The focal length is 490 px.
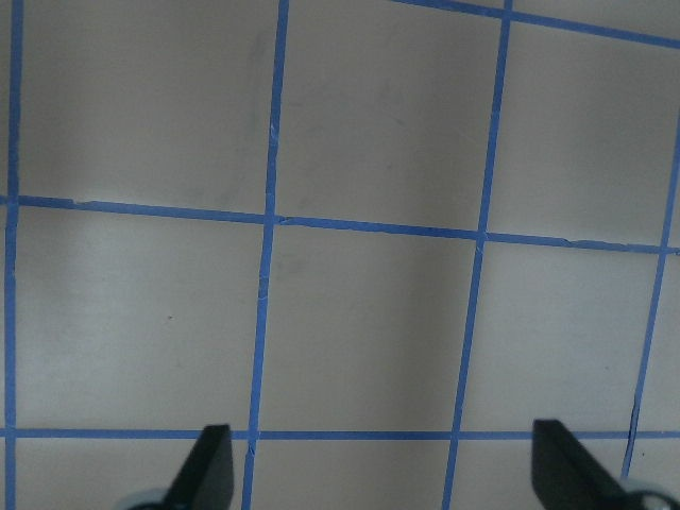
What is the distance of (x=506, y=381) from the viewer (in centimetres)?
58.2

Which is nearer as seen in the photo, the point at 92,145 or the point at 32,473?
the point at 92,145

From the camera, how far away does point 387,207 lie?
1.744ft

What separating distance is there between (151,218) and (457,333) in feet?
1.157

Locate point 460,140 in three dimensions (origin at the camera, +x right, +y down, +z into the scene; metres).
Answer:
(0.128, -0.124, 0.535)

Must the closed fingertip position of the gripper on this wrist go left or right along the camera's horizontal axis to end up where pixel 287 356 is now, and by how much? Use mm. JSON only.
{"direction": "left", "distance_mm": 71}

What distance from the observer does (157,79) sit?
1.571 feet

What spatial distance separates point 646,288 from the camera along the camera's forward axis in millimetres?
594

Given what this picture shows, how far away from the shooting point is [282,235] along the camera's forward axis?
518 millimetres

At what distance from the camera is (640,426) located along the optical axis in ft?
2.031

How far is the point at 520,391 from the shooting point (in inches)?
23.07

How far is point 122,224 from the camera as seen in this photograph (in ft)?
1.612

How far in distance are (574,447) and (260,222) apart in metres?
0.421

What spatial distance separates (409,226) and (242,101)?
0.217m

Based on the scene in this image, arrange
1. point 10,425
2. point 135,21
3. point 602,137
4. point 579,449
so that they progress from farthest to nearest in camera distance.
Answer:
point 602,137, point 10,425, point 135,21, point 579,449

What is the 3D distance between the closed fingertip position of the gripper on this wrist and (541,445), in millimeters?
49

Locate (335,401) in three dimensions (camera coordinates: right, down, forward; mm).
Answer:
(-8, 163, 551)

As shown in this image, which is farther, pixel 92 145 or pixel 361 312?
pixel 361 312

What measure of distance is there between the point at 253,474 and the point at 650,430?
1.626 ft

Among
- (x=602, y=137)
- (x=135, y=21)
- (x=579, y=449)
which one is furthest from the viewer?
(x=602, y=137)

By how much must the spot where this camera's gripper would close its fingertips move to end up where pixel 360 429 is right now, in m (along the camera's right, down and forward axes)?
(0.009, 0.141, 0.400)

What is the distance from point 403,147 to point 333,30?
0.137 m

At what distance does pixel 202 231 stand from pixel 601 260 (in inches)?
17.92

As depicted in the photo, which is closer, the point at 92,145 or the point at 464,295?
the point at 92,145

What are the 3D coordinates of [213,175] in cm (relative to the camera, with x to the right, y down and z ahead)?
(-13.0, -8.0, 49.9)

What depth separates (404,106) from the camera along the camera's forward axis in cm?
52.1

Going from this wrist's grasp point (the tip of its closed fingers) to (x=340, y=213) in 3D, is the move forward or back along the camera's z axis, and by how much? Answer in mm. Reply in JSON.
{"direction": "forward", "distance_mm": 364}
